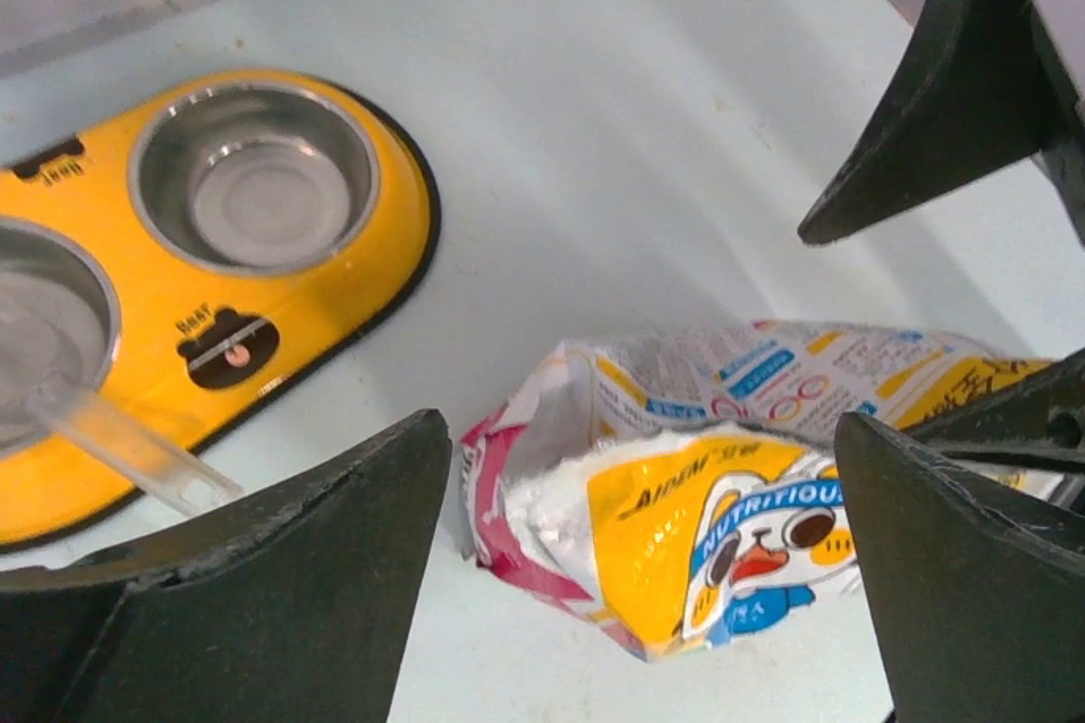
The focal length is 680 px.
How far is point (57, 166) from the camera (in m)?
0.39
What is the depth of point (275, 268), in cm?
41.0
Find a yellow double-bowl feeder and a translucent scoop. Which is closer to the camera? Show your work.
Yellow double-bowl feeder: at (385, 257), depth ~ 44.4 cm
Translucent scoop: at (113, 439), depth ~ 34.1 cm
Comparison: 34.1 < 44.4
Closer: translucent scoop
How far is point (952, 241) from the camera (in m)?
0.62
